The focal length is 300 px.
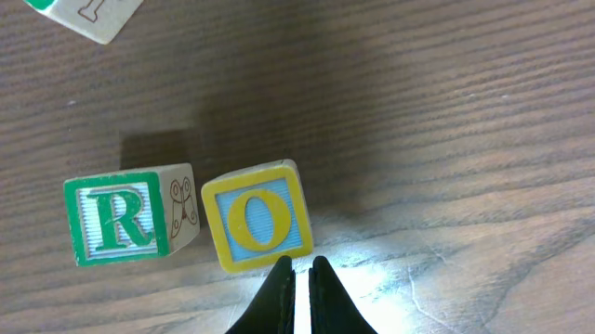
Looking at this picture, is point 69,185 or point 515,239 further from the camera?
point 515,239

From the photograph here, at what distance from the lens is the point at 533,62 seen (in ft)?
0.395

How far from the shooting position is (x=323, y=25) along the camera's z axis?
11.8cm

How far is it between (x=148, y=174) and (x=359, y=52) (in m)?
0.089

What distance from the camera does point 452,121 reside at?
0.122 m

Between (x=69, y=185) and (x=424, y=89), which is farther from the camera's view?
(x=424, y=89)

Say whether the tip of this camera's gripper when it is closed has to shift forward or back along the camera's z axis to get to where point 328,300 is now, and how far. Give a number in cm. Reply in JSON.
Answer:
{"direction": "back", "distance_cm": 2.7}

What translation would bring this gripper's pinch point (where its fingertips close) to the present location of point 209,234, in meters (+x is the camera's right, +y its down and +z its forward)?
(-0.036, -0.006, 0.029)

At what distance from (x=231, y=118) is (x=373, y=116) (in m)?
0.057

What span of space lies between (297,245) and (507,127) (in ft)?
0.324

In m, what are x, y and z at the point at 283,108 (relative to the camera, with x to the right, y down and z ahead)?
(-0.007, -0.024, 0.120)

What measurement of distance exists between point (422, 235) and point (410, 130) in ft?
0.144

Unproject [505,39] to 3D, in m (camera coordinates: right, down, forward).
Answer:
(0.082, -0.051, 0.119)

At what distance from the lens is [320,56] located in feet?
0.390

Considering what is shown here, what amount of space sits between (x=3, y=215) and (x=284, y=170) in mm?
122

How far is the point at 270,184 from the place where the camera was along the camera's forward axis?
0.092 metres

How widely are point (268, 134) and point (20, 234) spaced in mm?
110

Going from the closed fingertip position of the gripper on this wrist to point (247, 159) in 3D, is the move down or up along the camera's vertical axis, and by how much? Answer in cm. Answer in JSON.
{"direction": "up", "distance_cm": 3.7}

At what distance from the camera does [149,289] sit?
4.94 inches

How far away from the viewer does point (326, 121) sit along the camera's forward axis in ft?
0.397

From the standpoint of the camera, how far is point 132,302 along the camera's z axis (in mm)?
126

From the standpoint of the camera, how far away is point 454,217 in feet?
0.410

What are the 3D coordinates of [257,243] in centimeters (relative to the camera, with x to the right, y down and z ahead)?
(-1.3, 2.4, 9.4)

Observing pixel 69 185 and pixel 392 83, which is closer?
pixel 69 185

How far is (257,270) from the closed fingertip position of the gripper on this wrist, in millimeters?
36
